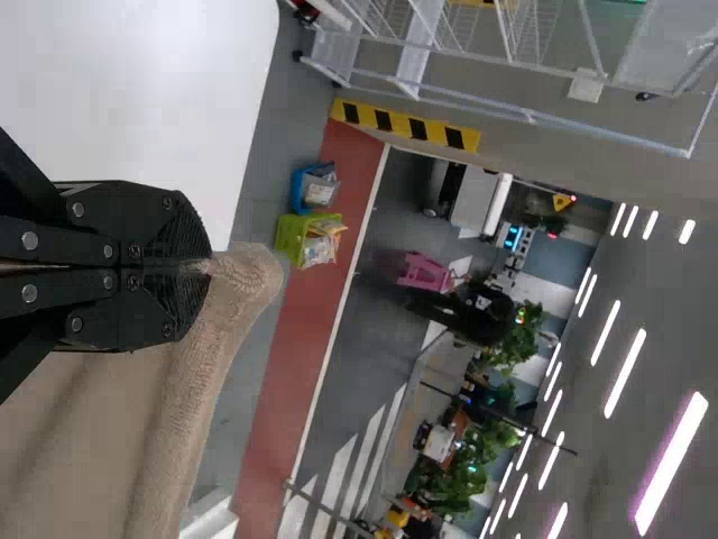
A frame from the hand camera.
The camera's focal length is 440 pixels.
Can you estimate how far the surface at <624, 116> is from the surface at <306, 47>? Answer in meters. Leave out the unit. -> 1.37
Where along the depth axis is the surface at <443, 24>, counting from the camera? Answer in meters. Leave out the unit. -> 2.05
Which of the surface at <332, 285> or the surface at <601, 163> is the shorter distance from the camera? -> surface at <601, 163>
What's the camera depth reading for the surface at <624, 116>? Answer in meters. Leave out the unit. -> 1.77
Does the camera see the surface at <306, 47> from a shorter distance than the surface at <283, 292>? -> Yes.
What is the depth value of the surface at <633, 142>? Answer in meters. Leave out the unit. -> 1.57
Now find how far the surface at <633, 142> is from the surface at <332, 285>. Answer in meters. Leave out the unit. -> 2.02
